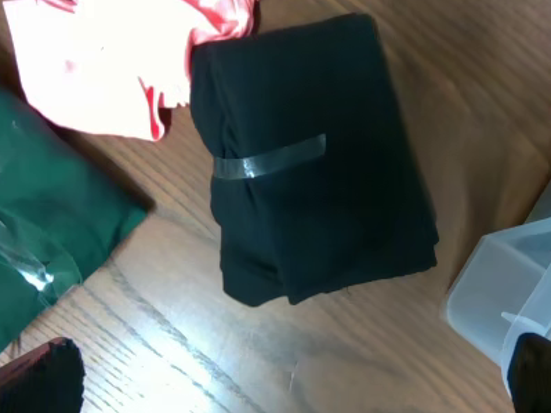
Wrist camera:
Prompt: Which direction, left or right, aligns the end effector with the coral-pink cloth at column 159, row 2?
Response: Left.

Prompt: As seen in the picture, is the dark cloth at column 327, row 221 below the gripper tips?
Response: No.

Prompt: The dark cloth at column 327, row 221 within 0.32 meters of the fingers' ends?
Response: Yes.

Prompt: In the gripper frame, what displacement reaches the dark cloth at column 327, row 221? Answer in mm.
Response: 25 millimeters to the right / 58 millimeters down / 167 millimeters forward.

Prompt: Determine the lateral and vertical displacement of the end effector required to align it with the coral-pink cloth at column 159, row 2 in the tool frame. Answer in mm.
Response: 79 millimeters to the left / 61 millimeters up.

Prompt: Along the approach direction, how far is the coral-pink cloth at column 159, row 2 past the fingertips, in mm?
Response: 233 millimeters.

